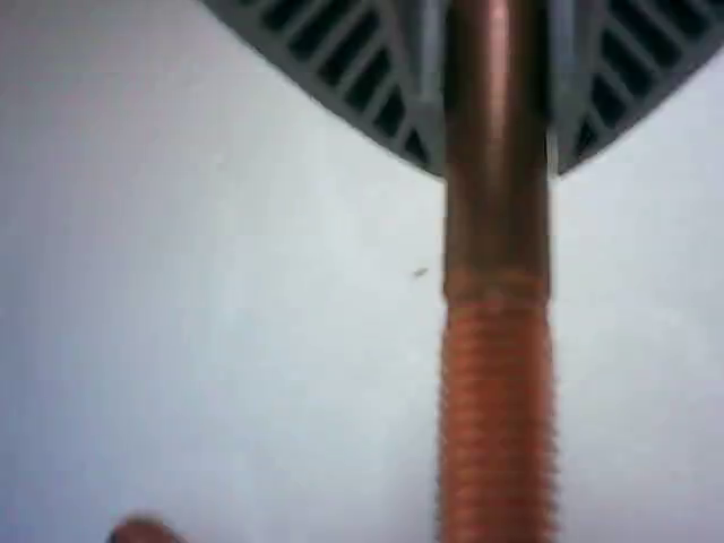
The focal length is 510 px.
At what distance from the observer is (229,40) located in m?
0.157

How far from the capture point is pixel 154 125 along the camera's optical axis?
160 mm

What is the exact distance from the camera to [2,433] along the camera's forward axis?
18.4 cm

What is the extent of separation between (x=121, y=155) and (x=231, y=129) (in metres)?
0.035

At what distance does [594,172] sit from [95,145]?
0.178 metres

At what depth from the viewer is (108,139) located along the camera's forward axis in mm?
158

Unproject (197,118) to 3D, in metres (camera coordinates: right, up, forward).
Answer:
(-0.052, 0.049, 0.163)

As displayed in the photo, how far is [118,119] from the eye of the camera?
15.7 cm

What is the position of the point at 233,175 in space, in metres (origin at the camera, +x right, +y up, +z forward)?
(-0.043, 0.032, 0.172)

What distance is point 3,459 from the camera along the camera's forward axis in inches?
7.41

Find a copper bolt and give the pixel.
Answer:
(499, 338)

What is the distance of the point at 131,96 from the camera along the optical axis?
0.156m

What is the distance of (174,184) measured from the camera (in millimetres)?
168
